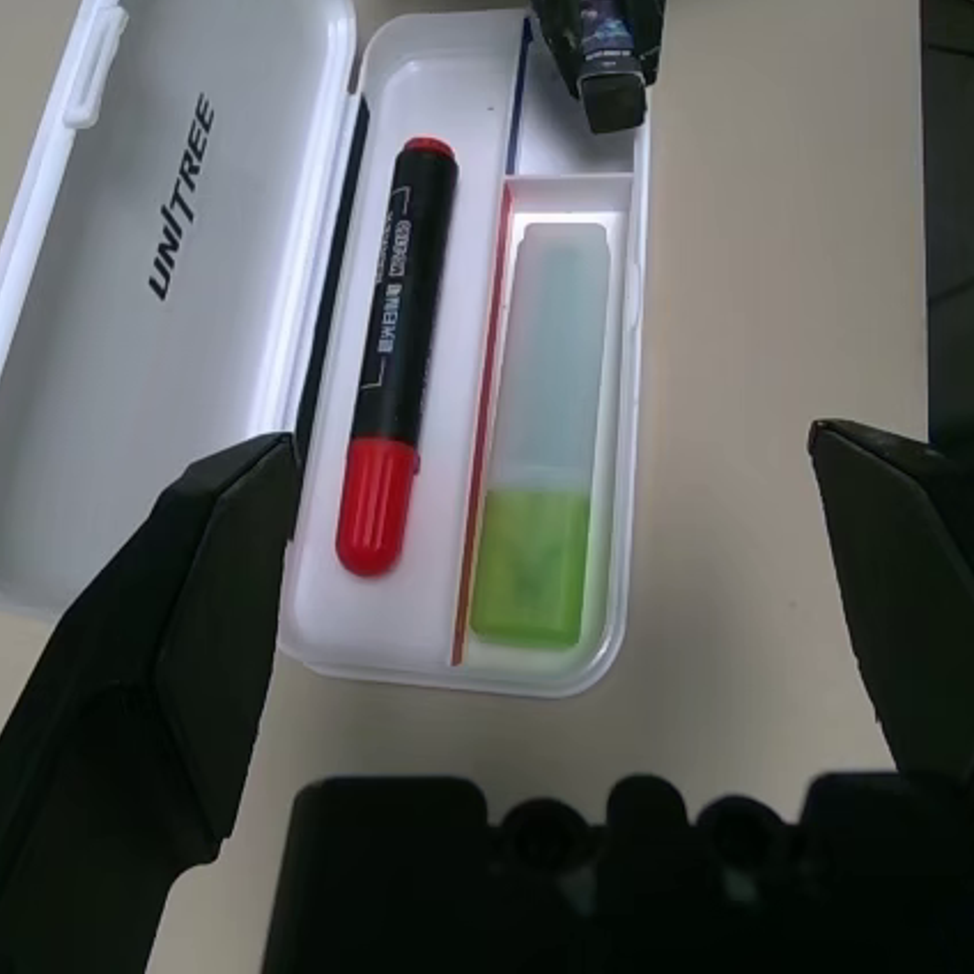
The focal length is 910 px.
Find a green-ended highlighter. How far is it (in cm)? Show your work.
Location: (540, 469)
Edge pixels: (494, 428), (593, 439)
Span in pixels = √((593 − 494)² + (439 − 428)²) = 100 px
True span ≈ 2.5 cm
Distance from the camera = focal length × true span ÷ span in pixels = 910 × 2.5 ÷ 100 = 22.8 cm
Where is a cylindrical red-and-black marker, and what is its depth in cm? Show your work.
Location: (382, 462)
Edge pixels: (363, 352), (427, 361)
Span in pixels = √((427 − 363)² + (361 − 352)²) = 65 px
True span ≈ 1.7 cm
Distance from the camera = focal length × true span ÷ span in pixels = 910 × 1.7 ÷ 65 = 23.8 cm
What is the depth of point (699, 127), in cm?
26.5
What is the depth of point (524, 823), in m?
0.066
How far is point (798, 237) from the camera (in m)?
0.246
